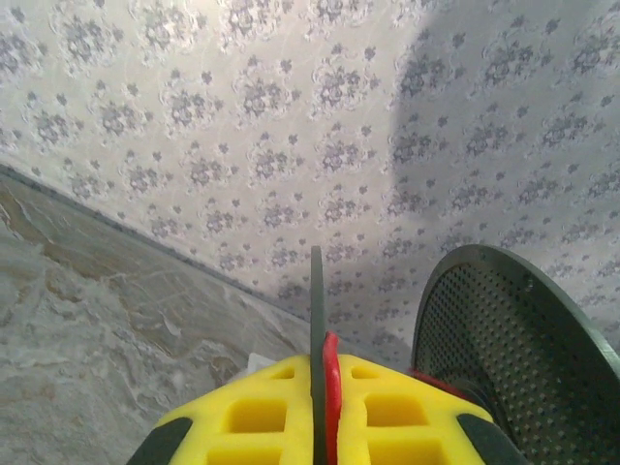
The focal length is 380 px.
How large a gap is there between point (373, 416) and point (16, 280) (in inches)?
19.78

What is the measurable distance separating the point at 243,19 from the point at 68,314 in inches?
15.13

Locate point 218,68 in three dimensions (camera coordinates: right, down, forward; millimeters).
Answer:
(-102, -175, 400)

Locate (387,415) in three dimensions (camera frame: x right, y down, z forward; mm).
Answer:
(14, 35, 72)

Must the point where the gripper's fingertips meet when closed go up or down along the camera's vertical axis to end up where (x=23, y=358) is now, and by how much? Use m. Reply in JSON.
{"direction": "down", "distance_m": 0.097}

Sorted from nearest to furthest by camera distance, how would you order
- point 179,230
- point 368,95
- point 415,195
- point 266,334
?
point 368,95 < point 415,195 < point 179,230 < point 266,334

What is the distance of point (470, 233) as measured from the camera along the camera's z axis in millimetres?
553

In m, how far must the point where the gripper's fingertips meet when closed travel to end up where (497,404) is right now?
0.083

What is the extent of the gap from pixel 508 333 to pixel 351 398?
0.089 m

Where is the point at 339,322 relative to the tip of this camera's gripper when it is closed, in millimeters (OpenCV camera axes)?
(46, 134, 629)

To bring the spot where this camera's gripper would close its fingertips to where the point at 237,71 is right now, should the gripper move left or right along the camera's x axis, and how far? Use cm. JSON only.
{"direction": "left", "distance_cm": 8.3}

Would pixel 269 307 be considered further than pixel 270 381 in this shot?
Yes

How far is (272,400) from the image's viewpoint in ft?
0.232

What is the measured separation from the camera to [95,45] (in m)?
0.387

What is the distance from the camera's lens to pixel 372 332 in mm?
743

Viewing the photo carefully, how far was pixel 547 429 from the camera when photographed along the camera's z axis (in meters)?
0.110

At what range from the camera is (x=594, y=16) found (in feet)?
1.167

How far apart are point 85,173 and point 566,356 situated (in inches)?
21.91

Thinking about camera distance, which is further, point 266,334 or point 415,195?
point 266,334

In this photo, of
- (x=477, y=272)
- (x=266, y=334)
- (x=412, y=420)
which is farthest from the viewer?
(x=266, y=334)

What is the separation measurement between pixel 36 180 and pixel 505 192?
0.628 metres

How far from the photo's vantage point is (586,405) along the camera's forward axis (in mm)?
97

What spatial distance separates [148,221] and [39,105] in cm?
19.4

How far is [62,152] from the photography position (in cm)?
47.9

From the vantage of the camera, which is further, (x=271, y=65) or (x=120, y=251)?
(x=120, y=251)

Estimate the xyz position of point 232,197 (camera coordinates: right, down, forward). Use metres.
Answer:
(-0.112, -0.049, 0.520)

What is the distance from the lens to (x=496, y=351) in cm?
13.9
